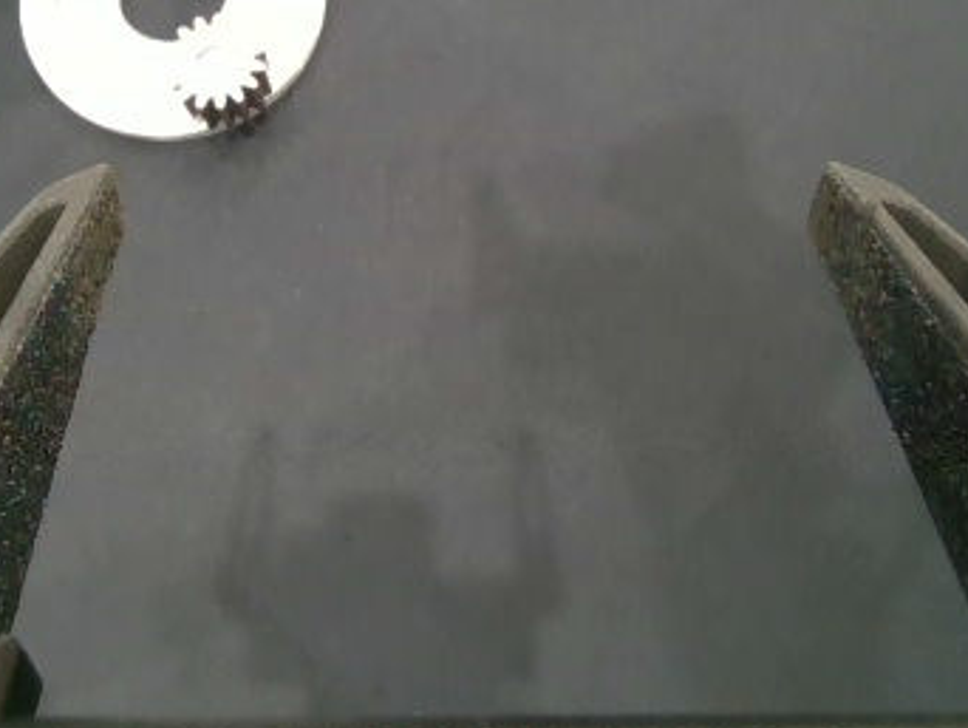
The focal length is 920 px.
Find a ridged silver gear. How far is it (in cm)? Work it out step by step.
Pixel: (227, 89)
Edge pixels: (221, 128), (226, 40)
Apparent span = √((226 - 221)² + (128 - 40)²) = 88 px
Real span ≈ 3.6 cm
Distance = focal length × real span / apparent span = 920 × 3.6 / 88 = 37.6 cm
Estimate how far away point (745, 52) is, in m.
0.408
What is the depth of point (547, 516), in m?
0.360
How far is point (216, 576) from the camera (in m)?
0.356
